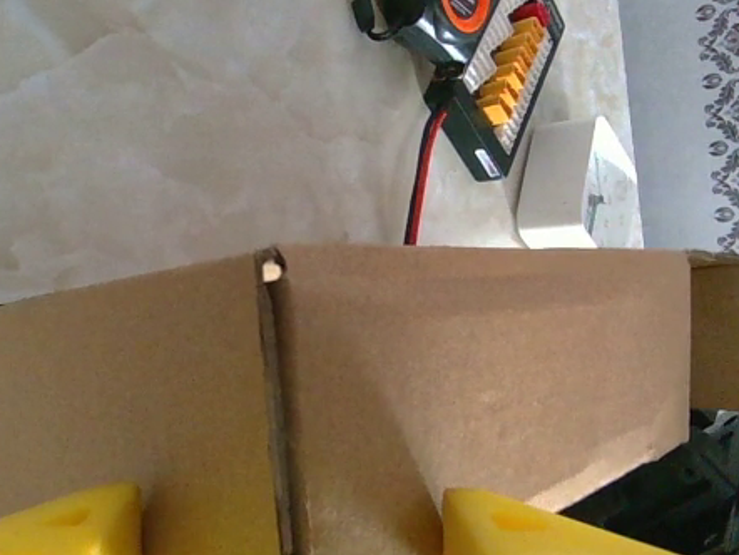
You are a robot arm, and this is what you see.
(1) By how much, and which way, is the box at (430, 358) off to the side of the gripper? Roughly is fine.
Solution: 2 centimetres to the right.
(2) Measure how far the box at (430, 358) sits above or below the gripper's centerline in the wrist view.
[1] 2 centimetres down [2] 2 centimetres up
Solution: 2
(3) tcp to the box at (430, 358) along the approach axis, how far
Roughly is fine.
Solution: 1 centimetre.
